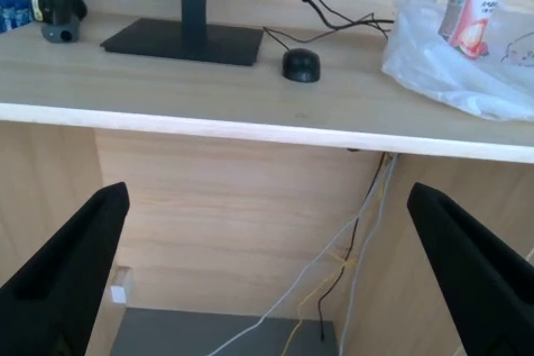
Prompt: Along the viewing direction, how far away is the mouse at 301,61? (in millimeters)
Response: 456 millimeters

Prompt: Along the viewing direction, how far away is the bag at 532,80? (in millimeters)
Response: 349 millimeters

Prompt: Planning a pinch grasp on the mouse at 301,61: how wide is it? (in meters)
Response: 0.047 meters

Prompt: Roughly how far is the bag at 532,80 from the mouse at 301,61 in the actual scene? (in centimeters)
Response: 24.0 centimeters

